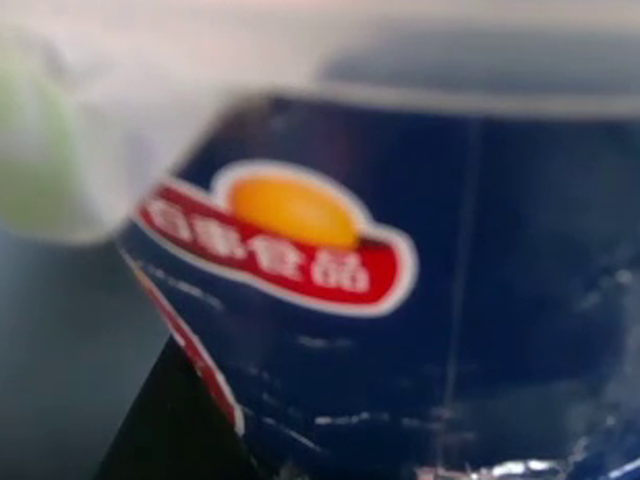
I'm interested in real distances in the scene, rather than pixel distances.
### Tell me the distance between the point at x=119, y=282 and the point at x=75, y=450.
~0.071 m

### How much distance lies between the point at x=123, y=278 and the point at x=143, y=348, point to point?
About 0.036 m.

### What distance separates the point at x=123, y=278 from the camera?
It's about 0.297 m away.

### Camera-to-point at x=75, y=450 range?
Estimated at 0.257 m.

